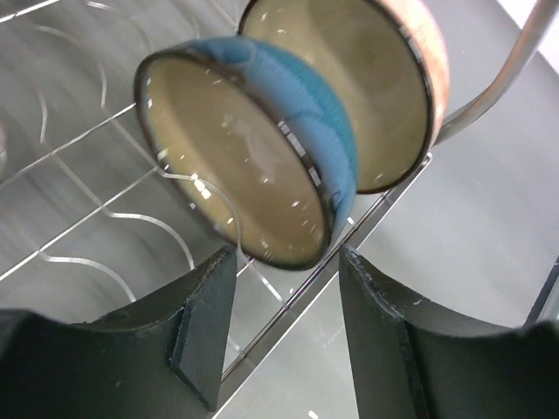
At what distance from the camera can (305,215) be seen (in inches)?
6.94

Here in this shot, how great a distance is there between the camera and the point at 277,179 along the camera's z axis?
20.0 cm

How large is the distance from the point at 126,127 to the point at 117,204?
0.061 metres

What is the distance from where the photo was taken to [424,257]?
1.046 ft

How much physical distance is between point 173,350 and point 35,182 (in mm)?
212

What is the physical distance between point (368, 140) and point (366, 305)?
0.457ft

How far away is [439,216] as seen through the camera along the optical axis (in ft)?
1.107

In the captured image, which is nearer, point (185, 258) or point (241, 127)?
point (241, 127)

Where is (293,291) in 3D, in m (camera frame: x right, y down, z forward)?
(0.007, 0.064, 0.266)

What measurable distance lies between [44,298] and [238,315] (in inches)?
4.86

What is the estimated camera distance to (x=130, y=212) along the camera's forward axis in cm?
24.0

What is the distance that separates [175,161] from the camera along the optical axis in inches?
8.00

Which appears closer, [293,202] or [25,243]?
[293,202]

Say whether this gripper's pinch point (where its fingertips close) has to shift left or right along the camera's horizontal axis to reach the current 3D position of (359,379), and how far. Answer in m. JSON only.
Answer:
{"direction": "right", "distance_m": 0.023}

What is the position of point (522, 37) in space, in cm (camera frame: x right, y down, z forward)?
(11.9, -8.6, 16.8)

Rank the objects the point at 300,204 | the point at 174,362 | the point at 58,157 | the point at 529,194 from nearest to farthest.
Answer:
the point at 174,362
the point at 300,204
the point at 58,157
the point at 529,194

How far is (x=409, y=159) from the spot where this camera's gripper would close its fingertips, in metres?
0.086

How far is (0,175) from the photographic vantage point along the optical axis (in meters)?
0.218

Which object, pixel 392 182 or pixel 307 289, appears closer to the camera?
pixel 392 182

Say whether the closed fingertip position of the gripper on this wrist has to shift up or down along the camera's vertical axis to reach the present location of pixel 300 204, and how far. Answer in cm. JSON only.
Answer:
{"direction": "up", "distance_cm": 2.2}

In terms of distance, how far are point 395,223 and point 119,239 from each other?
232mm

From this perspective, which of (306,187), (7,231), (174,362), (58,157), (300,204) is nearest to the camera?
(174,362)

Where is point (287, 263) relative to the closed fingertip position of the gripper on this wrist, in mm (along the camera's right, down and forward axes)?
(1, 9, 35)

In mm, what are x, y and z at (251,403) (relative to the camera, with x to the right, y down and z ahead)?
(-23, 135, 236)

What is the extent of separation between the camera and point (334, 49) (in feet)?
0.688

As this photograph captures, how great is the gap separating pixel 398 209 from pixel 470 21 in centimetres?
30.6

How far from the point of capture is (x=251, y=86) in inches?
4.53
